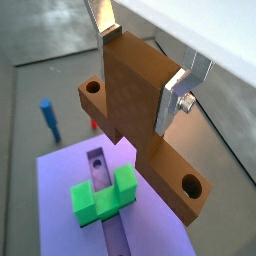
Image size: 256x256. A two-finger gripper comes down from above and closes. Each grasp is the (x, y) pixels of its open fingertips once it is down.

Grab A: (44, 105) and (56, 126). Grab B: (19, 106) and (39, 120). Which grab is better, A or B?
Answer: A

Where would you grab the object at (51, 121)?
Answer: [[39, 121], [59, 111]]

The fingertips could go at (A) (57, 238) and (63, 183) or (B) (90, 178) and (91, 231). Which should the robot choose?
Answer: B

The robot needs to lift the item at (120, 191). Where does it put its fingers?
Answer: [[110, 164], [117, 221]]

